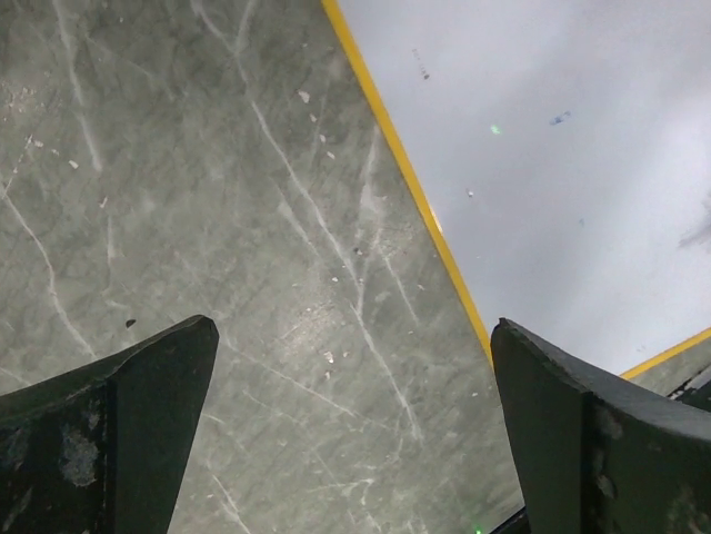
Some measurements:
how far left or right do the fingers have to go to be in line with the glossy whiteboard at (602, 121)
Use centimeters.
12.8 centimeters right
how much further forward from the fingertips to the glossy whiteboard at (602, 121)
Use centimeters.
14.2 centimeters
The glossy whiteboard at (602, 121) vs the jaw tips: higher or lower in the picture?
higher
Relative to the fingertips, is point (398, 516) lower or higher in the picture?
lower
